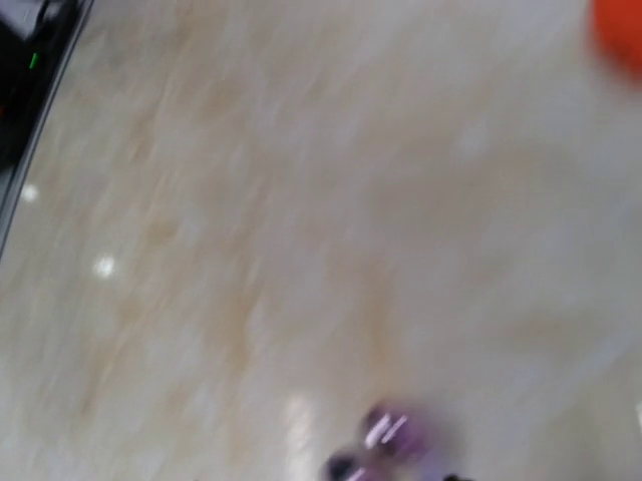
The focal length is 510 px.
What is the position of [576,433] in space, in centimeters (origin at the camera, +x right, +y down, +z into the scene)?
(6.5, 4.8, 11.5)

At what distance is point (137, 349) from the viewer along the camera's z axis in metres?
0.196

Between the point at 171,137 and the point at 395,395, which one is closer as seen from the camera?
the point at 395,395

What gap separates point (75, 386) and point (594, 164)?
215 mm

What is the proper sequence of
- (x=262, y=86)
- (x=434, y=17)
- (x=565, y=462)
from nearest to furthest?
(x=565, y=462) → (x=434, y=17) → (x=262, y=86)

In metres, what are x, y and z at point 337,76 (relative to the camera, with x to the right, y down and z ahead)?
(0.009, -0.070, 0.214)

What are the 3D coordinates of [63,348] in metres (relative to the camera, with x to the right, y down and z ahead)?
(-0.116, 0.049, 0.219)

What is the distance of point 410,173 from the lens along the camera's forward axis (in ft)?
0.568

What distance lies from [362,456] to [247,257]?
3.38 inches

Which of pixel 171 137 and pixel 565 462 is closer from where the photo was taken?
pixel 565 462

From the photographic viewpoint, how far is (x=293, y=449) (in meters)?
0.148

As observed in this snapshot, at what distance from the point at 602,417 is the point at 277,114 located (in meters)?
0.171

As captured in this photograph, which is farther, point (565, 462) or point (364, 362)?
point (364, 362)

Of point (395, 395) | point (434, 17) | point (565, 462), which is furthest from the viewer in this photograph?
point (434, 17)

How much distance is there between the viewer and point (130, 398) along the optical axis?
0.611 ft

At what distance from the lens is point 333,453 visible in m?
0.142

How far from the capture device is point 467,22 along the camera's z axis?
193mm

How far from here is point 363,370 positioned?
149 mm

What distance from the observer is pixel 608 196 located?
13.6cm

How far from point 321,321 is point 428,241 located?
1.68 inches

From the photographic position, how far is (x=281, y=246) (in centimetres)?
18.6

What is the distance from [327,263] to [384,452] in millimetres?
65
